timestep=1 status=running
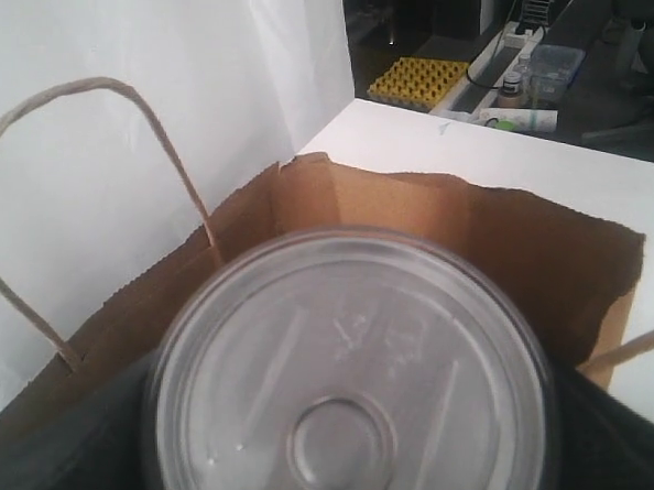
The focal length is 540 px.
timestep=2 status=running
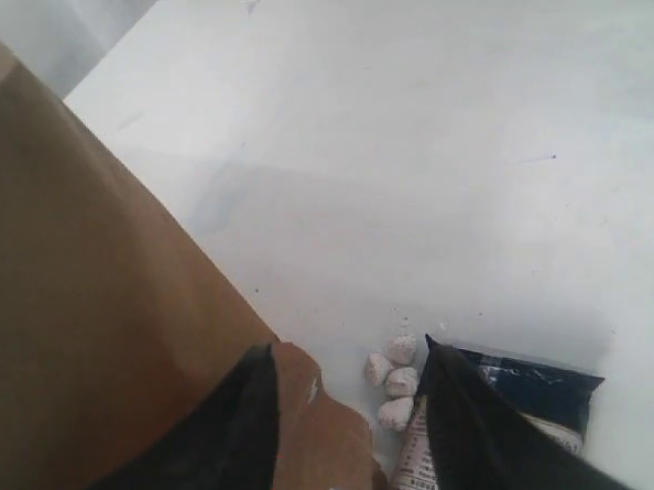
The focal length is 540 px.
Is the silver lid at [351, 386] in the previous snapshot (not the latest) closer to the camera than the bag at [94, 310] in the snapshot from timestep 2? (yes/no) Yes.
